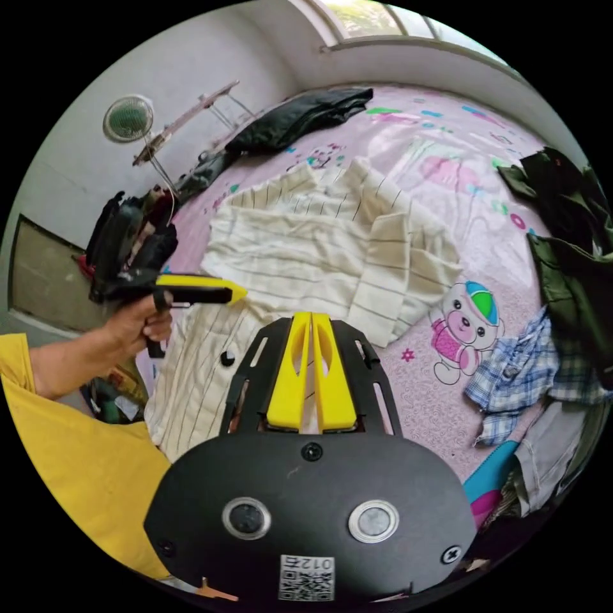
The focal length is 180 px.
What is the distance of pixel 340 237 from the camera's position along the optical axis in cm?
22.5

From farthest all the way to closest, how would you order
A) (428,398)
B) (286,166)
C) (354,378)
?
(286,166) > (428,398) > (354,378)

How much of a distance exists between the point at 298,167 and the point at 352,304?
0.29 meters

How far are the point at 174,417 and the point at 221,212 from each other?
1.406ft

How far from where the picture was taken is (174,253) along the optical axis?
47.5 cm

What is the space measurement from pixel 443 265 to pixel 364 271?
0.289 ft

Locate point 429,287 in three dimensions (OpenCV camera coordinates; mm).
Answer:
(130, -25, 162)

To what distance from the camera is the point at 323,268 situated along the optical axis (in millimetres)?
226

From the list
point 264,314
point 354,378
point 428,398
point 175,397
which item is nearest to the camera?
point 354,378

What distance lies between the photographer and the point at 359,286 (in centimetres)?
18.4

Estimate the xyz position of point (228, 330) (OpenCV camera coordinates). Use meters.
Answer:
(-0.123, 0.030, 0.268)

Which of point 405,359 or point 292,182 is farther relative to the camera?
point 292,182

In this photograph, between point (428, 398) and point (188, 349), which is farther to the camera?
point (188, 349)

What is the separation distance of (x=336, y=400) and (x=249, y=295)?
0.22 metres

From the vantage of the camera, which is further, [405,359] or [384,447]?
[405,359]

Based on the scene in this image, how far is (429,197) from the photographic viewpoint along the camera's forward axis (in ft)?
0.70

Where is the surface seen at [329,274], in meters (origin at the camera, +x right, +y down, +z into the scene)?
(0.030, -0.046, 0.220)

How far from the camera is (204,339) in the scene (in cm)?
28.5

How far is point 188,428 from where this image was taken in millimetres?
241

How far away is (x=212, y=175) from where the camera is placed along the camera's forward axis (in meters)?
0.53

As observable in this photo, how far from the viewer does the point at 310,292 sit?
220 millimetres

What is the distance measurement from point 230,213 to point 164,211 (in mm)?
701

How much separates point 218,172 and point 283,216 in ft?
1.86
